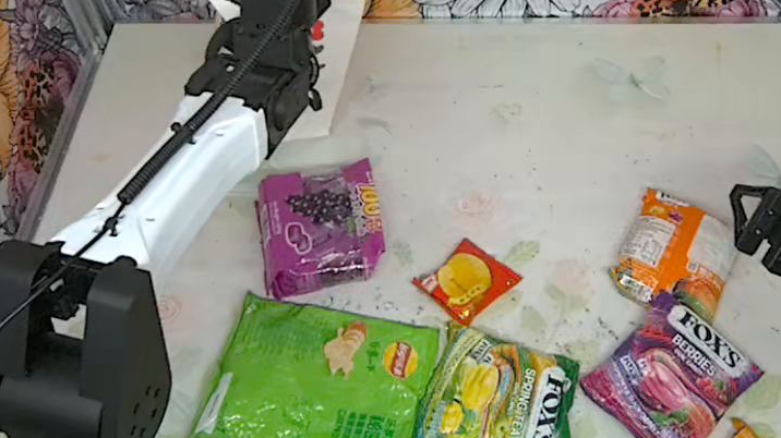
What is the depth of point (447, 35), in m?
0.889
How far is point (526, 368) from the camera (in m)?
0.872
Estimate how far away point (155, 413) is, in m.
0.512
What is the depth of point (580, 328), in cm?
92.7
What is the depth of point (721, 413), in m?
0.857
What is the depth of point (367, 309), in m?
0.945
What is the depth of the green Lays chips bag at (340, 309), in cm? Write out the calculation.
Edge pixels: (238, 291), (442, 327)
Actual span ≈ 23.2 cm
Apparent span = √((442 − 238)² + (327 − 291)²) = 207 px
Focal length ≈ 830 px
Depth = focal length × actual span / apparent span = 830 × 23.2 / 207 = 93.0 cm
